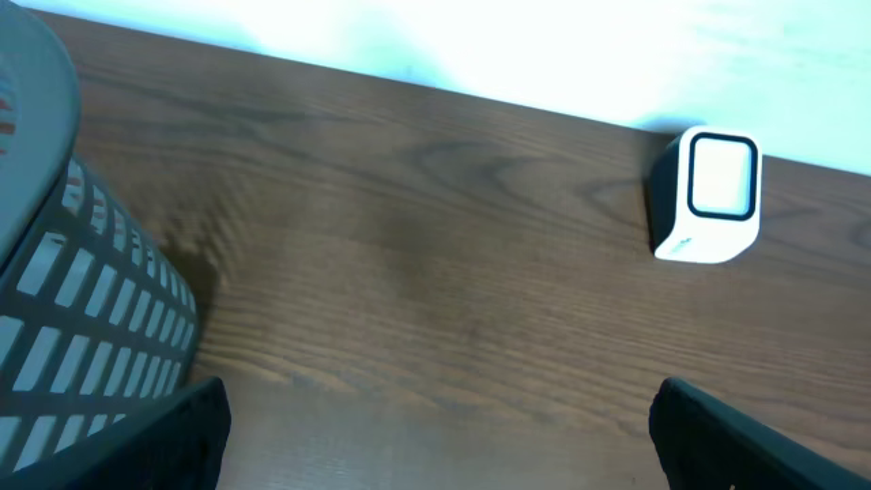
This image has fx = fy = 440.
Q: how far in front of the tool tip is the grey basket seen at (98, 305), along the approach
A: 0.12 m
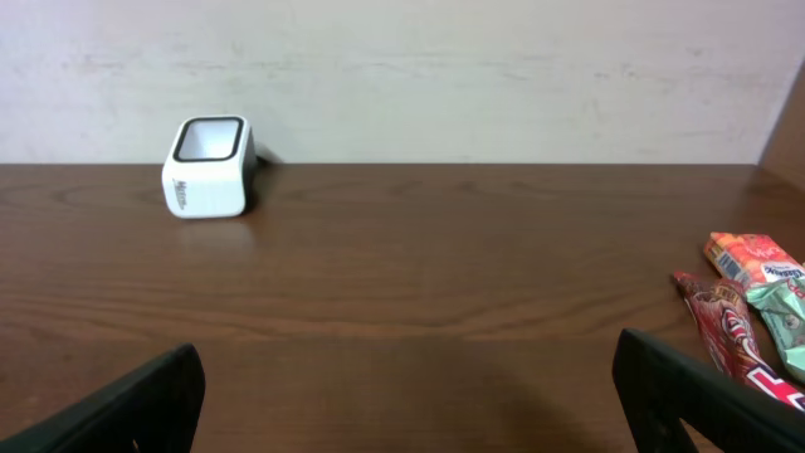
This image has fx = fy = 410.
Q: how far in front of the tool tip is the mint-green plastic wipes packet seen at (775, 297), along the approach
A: 0.21 m
